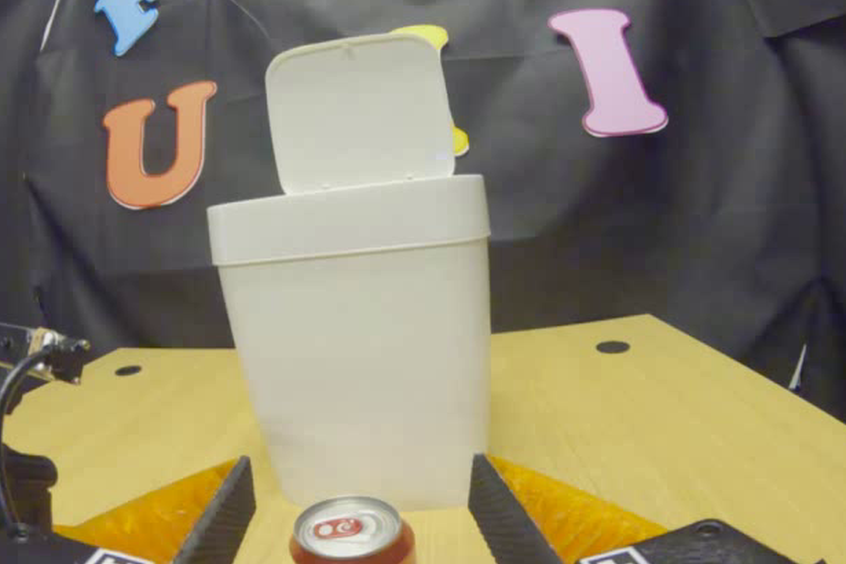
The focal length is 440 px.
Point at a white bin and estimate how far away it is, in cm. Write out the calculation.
Pixel: (350, 256)
Opposite edges: (223, 290), (486, 264)
Size in the image = √((486 - 223)² + (290 - 264)²) = 264 px
Real size ≈ 17.4 cm
Distance from the camera = focal length × real size / size in the image = 440 × 17.4 / 264 = 29.0 cm
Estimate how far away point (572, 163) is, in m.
0.67
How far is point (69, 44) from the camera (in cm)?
84.6
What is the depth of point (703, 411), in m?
0.35
